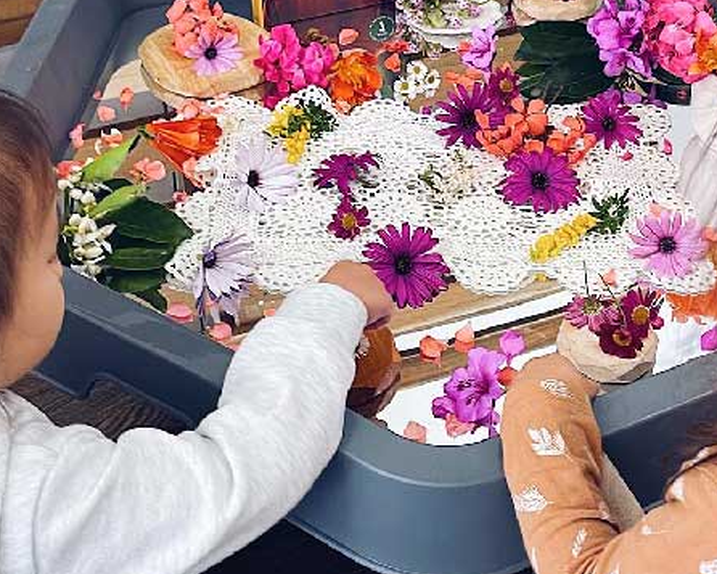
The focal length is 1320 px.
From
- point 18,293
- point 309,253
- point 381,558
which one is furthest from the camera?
point 309,253

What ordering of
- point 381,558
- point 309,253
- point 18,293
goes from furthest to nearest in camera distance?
point 309,253
point 381,558
point 18,293

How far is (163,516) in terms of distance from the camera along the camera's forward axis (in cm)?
73

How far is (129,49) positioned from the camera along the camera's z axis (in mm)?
1256

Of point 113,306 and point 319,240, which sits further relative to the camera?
point 319,240

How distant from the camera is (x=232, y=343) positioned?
95 centimetres

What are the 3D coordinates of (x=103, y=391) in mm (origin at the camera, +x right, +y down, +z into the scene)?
(-271, 111, 1417)

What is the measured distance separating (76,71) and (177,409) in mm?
422

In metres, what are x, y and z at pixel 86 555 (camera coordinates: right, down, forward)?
(-0.14, 0.14, 0.71)

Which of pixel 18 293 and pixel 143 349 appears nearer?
pixel 18 293

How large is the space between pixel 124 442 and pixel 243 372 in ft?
0.33

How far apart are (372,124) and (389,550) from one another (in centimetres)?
47

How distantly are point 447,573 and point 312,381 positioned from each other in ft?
0.49

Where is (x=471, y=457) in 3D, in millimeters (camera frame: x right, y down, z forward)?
(69, 103, 800)

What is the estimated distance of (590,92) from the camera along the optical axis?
1.22m

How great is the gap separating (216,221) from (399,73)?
27 centimetres

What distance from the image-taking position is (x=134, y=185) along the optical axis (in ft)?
3.47

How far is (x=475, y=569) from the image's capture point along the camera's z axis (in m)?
0.83

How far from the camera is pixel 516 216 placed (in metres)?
1.09

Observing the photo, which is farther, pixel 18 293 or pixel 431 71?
pixel 431 71

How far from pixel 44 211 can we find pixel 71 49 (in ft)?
1.68

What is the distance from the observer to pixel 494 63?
124 centimetres

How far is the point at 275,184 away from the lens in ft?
3.61
